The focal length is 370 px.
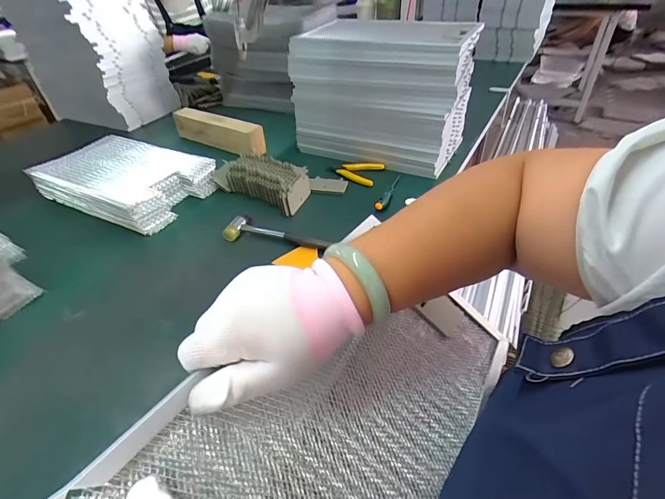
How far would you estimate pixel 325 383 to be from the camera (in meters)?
0.288

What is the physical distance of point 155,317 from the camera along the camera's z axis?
508 millimetres

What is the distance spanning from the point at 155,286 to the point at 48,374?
16.7cm

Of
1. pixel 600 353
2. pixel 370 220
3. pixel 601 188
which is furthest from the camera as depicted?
pixel 370 220

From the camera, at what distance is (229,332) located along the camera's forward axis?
23.8 cm

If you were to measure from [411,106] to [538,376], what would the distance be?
0.570 meters

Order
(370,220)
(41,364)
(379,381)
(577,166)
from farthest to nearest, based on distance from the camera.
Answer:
(41,364), (370,220), (379,381), (577,166)

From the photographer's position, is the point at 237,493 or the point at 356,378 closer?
the point at 237,493

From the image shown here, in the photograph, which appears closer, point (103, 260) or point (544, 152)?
point (544, 152)

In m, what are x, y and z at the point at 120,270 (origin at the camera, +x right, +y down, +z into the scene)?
(-0.333, 0.033, 0.572)

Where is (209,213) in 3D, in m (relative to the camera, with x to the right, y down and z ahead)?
(-0.240, -0.071, 0.717)

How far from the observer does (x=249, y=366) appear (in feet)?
0.775

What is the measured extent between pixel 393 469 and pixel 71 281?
1.796ft

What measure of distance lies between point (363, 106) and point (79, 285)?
0.567 meters

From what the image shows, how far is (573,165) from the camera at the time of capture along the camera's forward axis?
0.272 meters

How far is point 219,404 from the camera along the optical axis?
22.2 centimetres

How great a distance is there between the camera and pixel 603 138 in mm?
2232

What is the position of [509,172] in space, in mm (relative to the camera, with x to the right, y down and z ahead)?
(141, -62, 292)

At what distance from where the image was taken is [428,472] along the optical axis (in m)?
0.288

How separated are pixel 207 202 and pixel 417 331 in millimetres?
530

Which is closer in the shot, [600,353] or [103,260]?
[600,353]

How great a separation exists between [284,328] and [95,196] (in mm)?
595

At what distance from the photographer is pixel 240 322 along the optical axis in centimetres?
24.6
